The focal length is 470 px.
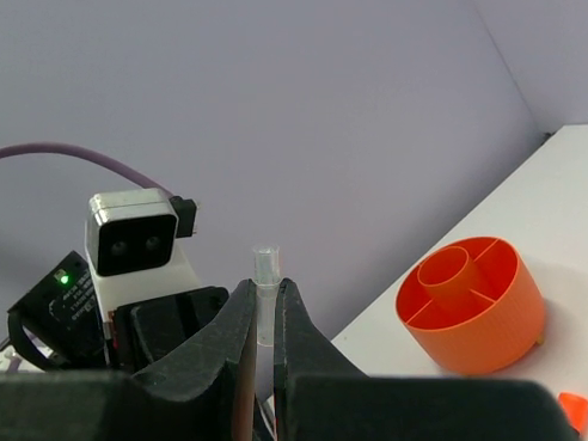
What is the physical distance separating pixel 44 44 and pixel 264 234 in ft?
1.335

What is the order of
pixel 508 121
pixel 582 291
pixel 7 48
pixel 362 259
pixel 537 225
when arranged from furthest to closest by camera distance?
pixel 508 121, pixel 362 259, pixel 537 225, pixel 7 48, pixel 582 291

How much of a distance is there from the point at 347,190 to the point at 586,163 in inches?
14.24

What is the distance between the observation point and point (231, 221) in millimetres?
736

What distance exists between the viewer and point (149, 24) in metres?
0.657

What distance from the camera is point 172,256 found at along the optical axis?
269 mm

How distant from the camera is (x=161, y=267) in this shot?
26.5 cm

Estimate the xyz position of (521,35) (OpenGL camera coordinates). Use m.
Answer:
(0.370, 0.301, -0.771)

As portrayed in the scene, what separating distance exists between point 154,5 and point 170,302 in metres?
0.550

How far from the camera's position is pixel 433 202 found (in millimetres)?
842

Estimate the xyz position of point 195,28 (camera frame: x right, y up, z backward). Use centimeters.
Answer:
(-14.2, 27.6, -67.7)

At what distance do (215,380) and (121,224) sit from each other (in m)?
0.181

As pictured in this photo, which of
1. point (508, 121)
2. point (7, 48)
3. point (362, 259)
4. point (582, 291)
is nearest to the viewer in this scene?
point (582, 291)

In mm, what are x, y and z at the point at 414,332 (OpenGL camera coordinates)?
(133, -124, -517)

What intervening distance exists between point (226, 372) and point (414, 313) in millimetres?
520

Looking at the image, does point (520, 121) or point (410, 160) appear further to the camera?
point (520, 121)

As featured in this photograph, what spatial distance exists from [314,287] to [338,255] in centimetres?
6.8

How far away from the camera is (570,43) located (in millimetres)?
704

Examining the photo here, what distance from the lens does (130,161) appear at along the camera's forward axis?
67.6 cm

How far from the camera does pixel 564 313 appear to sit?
52.1 cm

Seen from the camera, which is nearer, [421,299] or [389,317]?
[421,299]

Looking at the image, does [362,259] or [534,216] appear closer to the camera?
[534,216]

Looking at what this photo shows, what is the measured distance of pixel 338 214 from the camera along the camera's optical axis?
790mm
